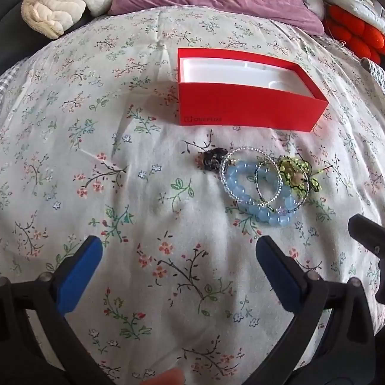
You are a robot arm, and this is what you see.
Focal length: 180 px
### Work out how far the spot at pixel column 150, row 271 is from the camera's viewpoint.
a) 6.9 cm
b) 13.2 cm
b

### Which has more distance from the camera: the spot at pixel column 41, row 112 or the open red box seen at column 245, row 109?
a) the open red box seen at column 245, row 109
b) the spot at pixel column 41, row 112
b

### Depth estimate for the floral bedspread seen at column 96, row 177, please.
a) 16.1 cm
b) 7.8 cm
a

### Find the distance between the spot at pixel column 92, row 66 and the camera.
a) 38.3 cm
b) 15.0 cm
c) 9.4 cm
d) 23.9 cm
d

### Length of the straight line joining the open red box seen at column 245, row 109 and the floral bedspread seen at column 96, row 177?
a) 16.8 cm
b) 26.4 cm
a

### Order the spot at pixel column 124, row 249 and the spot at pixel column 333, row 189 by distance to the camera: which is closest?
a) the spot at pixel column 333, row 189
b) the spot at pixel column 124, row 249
b

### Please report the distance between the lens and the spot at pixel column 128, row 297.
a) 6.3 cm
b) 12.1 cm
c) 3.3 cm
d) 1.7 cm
b

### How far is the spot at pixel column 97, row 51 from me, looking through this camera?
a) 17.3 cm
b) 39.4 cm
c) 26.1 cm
c

